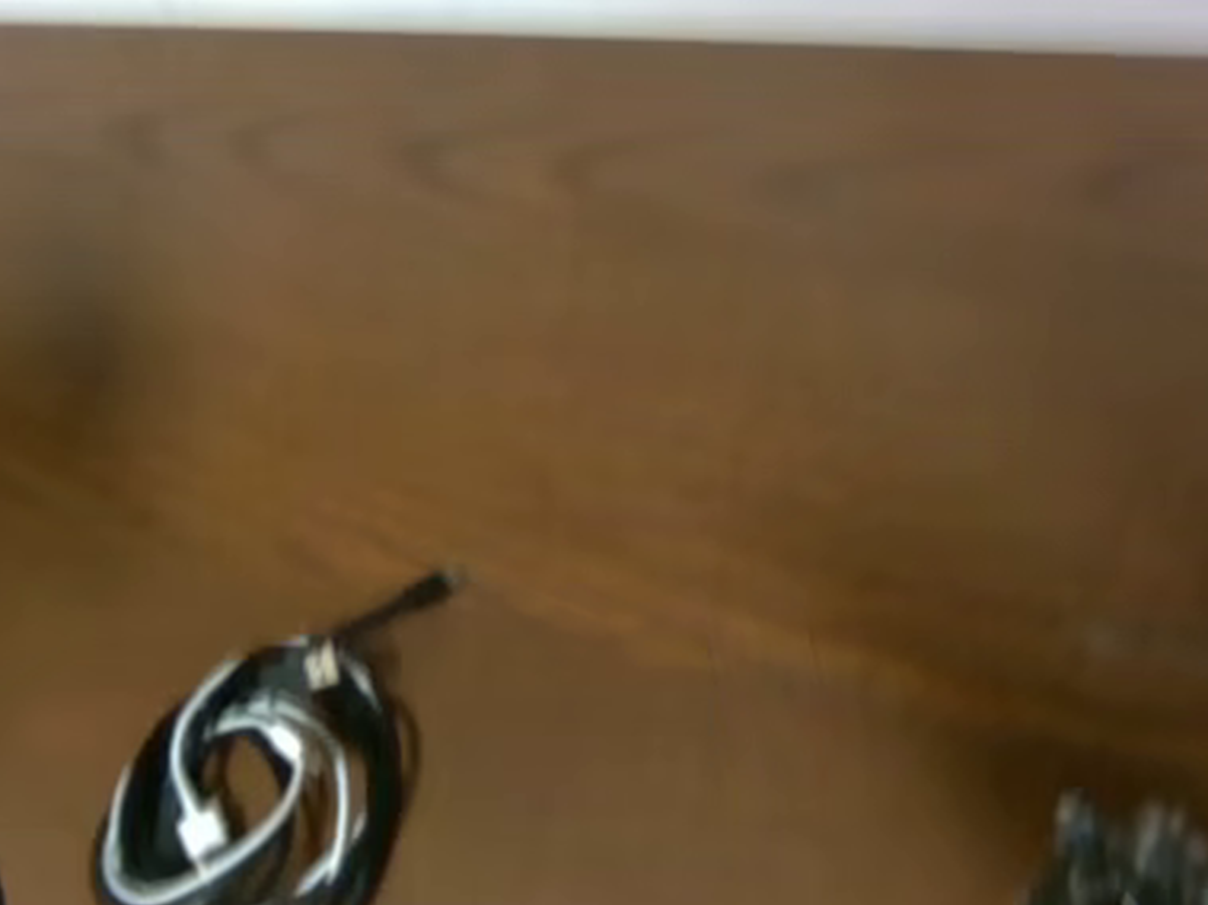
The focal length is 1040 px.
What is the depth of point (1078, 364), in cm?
40.0
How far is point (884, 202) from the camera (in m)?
0.464
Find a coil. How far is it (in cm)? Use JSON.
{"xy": [262, 830], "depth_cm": 36.1}
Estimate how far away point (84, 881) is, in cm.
39.0
